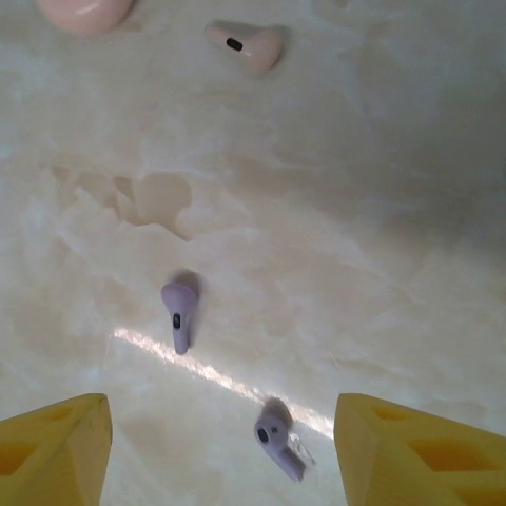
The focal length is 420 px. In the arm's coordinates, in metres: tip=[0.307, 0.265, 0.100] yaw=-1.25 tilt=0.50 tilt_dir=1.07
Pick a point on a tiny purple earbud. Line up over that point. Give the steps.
Tiny purple earbud: at (270, 429)
Where the gripper would land: (294, 323)
Offset right in the image ≈ -0.007 m
Offset up in the image ≈ -0.043 m
Image right, in the arm's axes = (cos(yaw), sin(yaw)) = (cos(-1.25), sin(-1.25)) = (0.315, -0.949)
Image up, in the arm's axes = (-sin(yaw), cos(yaw)) = (0.949, 0.315)
Move = offset right × image right + offset up × image up = -0.007 × (0.315, -0.949) + (-0.043) × (0.949, 0.315) = (-0.043, -0.007) m
Target = tip + move = (0.307, 0.265) + (-0.043, -0.007) = (0.264, 0.258) m
Distance to move = √((-0.043)² + (-0.007)²) = 0.044 m
Lined up already (within 0.02 m)? 0.044 ≥ 0.02, so no
